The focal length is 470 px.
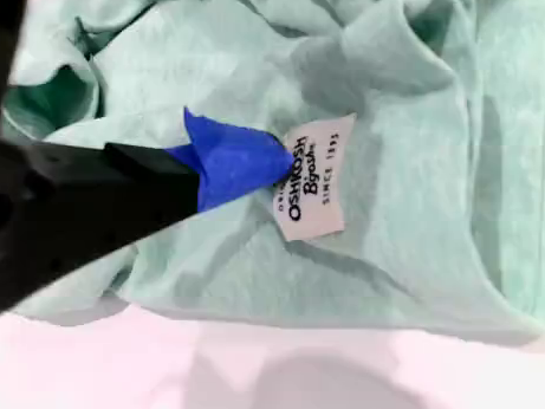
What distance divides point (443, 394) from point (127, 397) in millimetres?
105

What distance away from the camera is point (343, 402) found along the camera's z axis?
0.110m

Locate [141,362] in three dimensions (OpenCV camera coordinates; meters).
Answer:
(-0.042, 0.051, 0.156)

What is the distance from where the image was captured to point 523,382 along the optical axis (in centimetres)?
8.8

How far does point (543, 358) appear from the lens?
0.087 m

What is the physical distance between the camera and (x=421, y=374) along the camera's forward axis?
3.96 inches

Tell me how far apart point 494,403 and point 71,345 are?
15.1 cm

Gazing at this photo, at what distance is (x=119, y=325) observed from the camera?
168 mm

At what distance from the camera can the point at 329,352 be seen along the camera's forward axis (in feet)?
0.379

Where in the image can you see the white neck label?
(313, 177)

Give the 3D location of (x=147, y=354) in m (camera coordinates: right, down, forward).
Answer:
(-0.040, 0.049, 0.156)

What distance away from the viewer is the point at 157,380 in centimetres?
15.0

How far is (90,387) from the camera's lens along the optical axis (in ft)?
0.554
